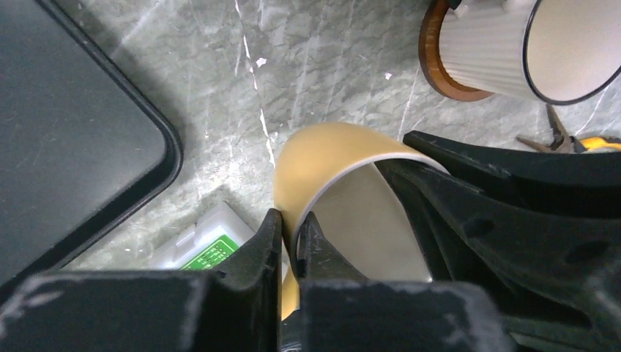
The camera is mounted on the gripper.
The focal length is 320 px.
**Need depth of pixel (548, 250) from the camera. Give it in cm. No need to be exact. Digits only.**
7

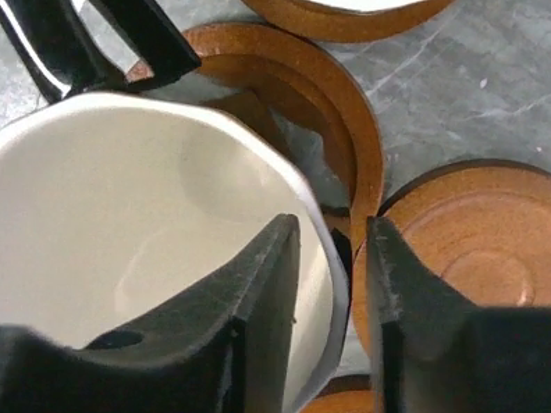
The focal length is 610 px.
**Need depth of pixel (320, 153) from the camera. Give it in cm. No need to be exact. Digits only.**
23

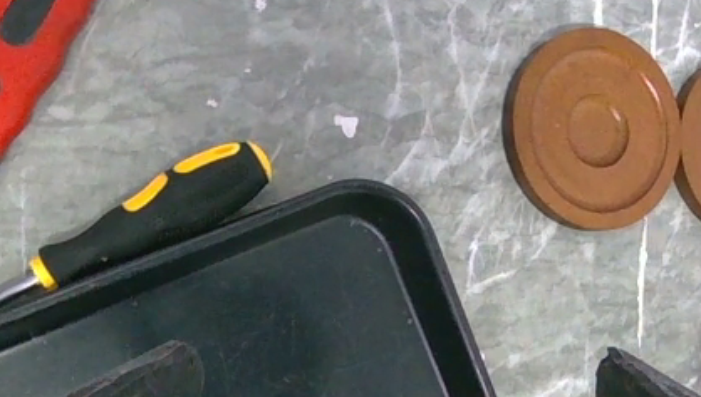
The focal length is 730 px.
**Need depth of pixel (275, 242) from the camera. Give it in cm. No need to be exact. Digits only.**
34

